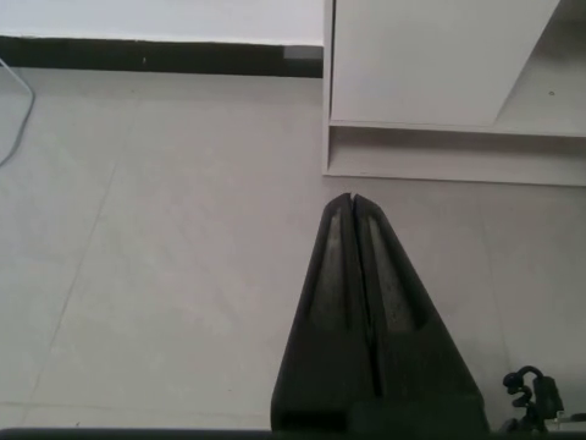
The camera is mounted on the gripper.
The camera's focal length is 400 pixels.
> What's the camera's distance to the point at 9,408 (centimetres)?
Around 59.7 centimetres.
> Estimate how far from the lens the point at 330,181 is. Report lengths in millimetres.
Around 767 millimetres.
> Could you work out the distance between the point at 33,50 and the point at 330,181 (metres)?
Around 0.702 metres.
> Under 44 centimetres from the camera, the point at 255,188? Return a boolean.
False
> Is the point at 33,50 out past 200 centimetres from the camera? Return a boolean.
False
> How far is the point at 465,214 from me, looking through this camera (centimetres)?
Around 72.4 centimetres.
